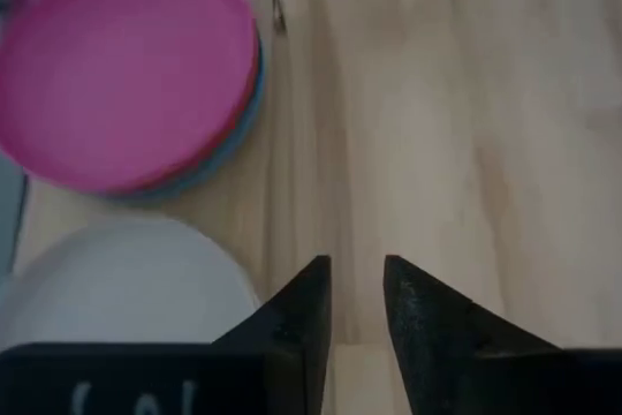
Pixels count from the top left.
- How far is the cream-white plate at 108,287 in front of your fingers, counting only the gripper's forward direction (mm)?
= 121
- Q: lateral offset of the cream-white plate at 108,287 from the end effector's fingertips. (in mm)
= 160 left
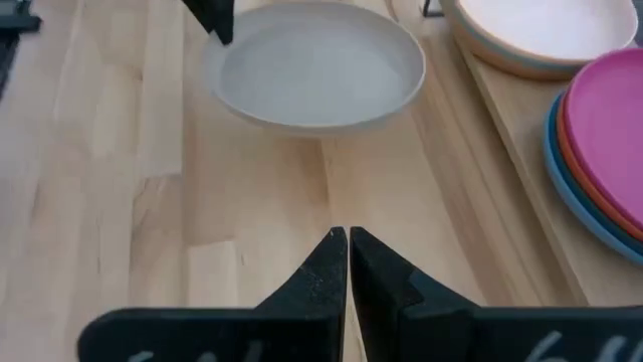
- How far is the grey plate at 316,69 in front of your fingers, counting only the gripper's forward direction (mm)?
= 210
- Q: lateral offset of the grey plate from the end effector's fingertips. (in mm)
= 14 left
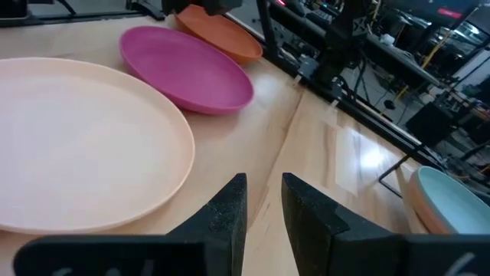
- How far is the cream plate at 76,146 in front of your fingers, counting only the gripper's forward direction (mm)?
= 92
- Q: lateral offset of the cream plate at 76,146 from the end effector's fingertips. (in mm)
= 149 left
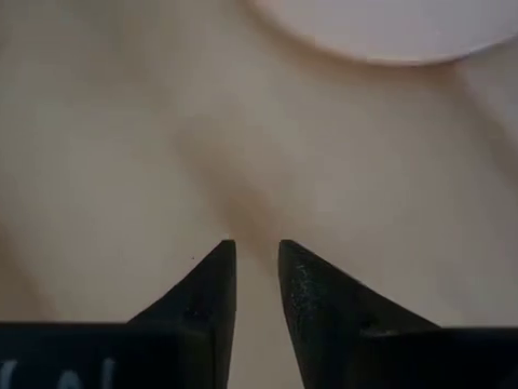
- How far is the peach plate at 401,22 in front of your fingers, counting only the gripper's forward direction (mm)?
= 105
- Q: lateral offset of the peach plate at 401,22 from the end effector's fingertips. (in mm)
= 78 right
